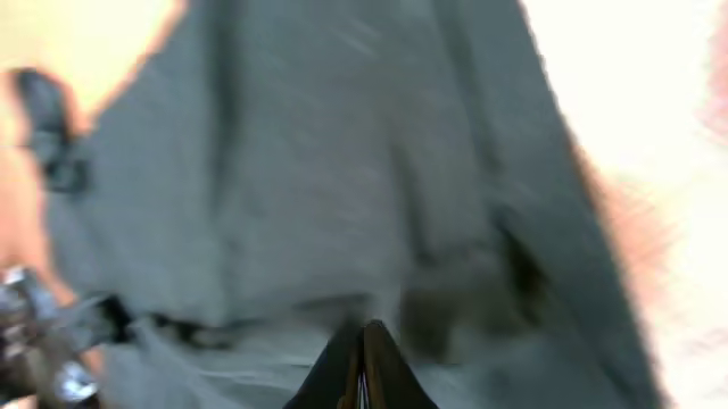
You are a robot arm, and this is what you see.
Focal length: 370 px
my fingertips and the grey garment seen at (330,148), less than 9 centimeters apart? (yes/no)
Yes
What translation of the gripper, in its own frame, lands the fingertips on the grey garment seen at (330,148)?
1.2 centimeters to the left / 3.2 centimeters up / 6.3 centimeters forward
